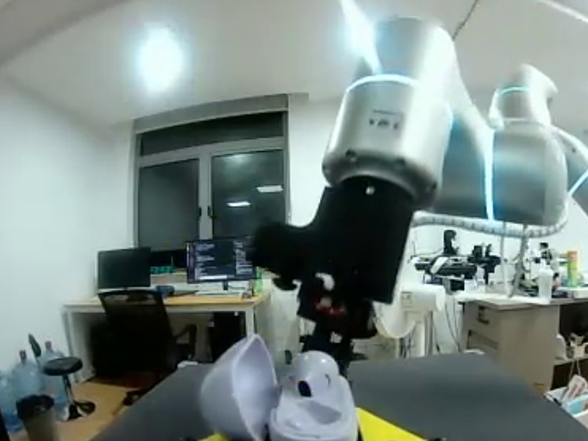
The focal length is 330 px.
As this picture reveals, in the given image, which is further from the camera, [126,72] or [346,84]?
[346,84]

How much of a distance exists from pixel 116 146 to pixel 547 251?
4.11 m

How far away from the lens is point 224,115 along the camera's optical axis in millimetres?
3149

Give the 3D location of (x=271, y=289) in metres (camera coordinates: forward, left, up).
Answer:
(2.766, 0.189, -0.577)

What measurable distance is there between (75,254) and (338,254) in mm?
3042

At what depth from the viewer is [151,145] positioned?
3356mm

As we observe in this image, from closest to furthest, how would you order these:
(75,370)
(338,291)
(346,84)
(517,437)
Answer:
(338,291) → (517,437) → (75,370) → (346,84)

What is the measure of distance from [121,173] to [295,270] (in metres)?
3.61

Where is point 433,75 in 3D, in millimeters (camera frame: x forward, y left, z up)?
(244, -112, 127)

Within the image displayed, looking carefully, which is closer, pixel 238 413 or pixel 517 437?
pixel 238 413

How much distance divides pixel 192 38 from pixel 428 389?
2.42 metres

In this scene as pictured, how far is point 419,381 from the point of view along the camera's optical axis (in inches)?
19.95

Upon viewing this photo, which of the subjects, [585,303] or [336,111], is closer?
[585,303]

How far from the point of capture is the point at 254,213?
3159 millimetres

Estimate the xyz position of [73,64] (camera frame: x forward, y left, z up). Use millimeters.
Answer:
(1930, 1647, 1280)

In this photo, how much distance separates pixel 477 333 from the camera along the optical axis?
144.3cm

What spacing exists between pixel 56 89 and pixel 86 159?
811mm

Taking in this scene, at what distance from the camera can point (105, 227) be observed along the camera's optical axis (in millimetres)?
2976

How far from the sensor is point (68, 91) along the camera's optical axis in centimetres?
225.5

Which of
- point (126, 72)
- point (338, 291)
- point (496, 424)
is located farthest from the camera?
point (126, 72)

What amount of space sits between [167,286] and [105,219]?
107.2cm

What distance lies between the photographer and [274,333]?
2718mm

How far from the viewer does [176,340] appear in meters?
1.81
